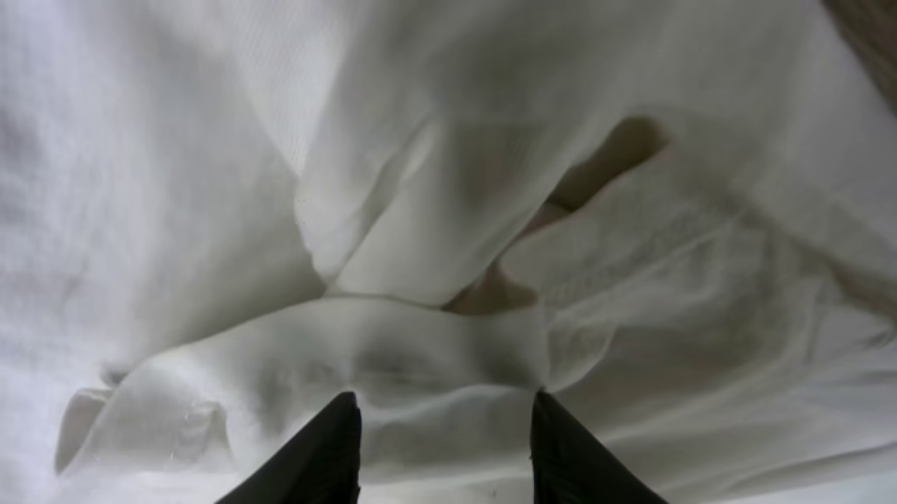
end effector tip to the cloth at x=695, y=315 distance - 6.4 centimetres
